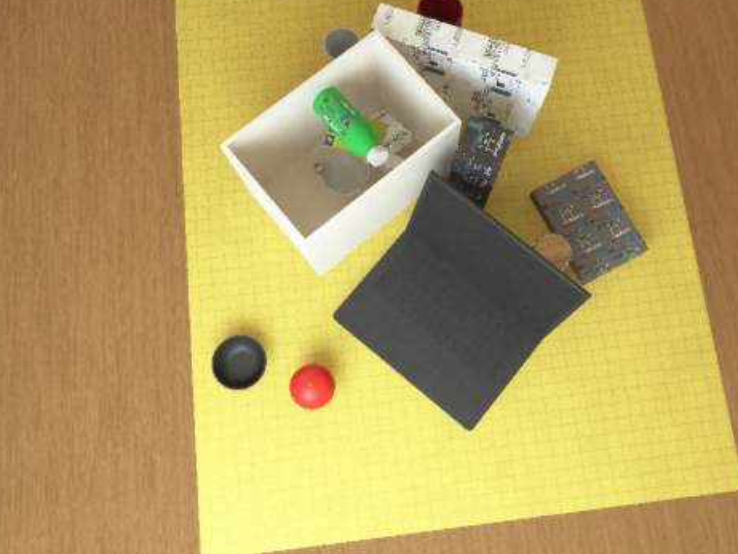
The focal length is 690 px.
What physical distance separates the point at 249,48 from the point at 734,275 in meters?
1.666

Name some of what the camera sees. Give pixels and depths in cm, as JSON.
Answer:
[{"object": "book", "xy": [588, 221], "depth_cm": 118.4}, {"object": "bowl", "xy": [238, 363], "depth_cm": 118.6}, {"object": "box", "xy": [480, 158], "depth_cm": 103.1}]

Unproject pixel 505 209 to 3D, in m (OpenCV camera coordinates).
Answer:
(0.245, -0.120, 1.224)

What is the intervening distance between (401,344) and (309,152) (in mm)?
385

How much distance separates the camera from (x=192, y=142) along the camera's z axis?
1272 mm

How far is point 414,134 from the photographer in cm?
124.7

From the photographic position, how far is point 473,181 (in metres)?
1.101

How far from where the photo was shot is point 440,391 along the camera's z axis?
3.788 ft

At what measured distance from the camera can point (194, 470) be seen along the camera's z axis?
2.086 m

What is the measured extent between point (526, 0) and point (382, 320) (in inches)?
26.69

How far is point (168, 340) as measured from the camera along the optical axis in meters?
2.164

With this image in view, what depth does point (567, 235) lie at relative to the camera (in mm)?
1180

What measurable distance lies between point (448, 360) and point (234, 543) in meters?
0.450

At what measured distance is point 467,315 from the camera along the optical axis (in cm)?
117.7

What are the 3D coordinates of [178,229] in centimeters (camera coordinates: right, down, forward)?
(-60.1, -15.2, 223.3)

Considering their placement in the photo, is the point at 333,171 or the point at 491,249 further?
the point at 333,171

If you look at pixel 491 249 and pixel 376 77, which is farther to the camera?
pixel 376 77
